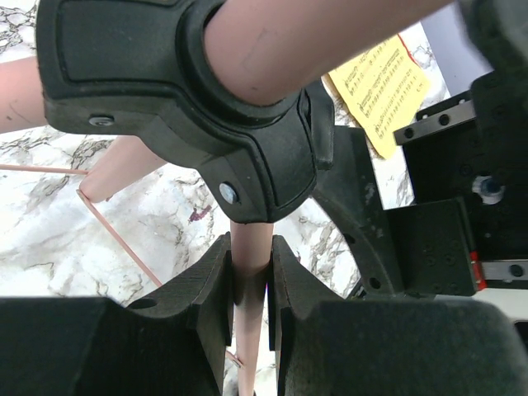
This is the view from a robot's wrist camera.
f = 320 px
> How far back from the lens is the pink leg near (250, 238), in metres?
Maybe 0.097 m.
